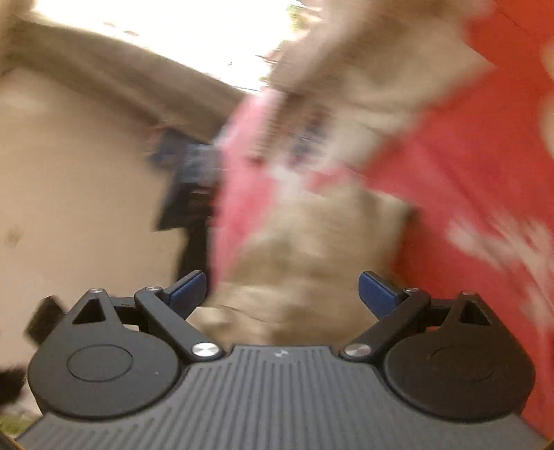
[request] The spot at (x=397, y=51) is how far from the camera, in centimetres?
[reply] Looks like 24.5 centimeters.
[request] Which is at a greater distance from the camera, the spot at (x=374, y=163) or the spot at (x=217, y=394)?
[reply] Farther: the spot at (x=374, y=163)
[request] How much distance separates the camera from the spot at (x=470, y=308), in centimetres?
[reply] I'd say 7.5 centimeters.
